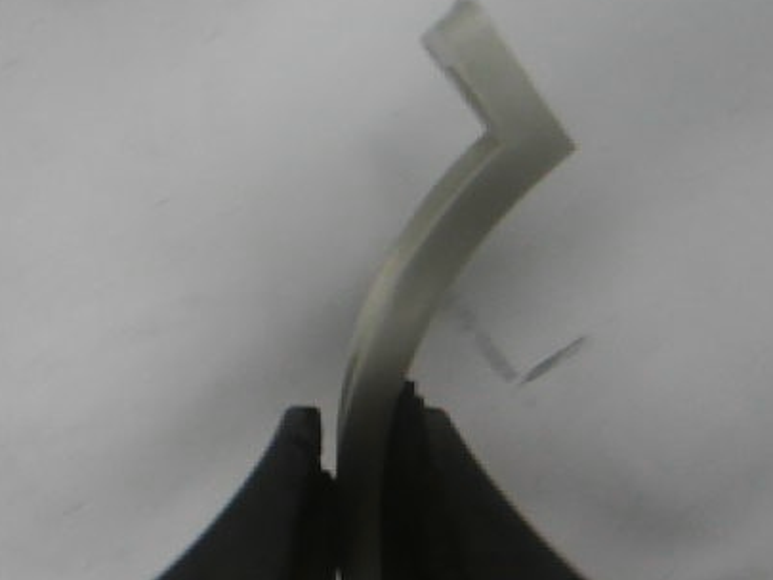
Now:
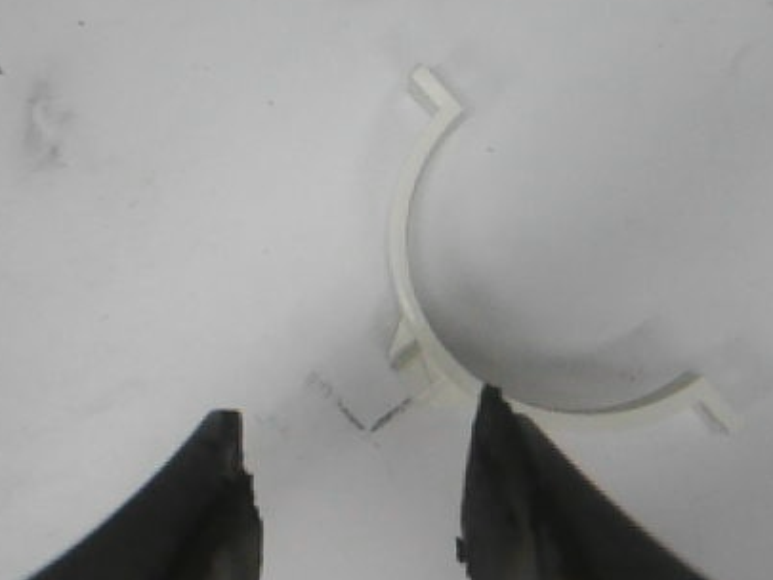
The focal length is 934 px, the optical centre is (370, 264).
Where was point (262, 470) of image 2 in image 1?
hidden
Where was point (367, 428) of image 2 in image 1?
[519, 377]
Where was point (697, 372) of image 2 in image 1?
out of view
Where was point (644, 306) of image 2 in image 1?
out of view
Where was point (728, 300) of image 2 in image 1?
out of view
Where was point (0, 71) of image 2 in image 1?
out of view
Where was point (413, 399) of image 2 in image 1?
[589, 341]
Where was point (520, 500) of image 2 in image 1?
on the gripper
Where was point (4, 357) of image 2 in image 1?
[21, 257]
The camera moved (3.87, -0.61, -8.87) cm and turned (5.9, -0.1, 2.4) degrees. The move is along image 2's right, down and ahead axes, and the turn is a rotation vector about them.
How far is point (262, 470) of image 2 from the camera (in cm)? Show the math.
Same point in image 1: hidden, so can't triangulate
Estimated depth ≈ 30.6 cm
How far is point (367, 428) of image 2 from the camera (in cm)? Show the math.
Same point in image 1: (519, 377)
Lens distortion: small
Without the rotation = (519, 377) rotated by (-5.9, 0.1, -2.4) degrees = (530, 470)
Shift in x = 530 - 367 = 163 px
Pixels from centre = 530 - 370 = 160 px
Depth = (focal length × move right - pixels from centre × move ahead) / shift = (934 × 3.87 - 160 × (-8.87)) / 163 = (3614.58 - (-1419.2)) / 163 = 5033.78 / 163 = 30.9 cm
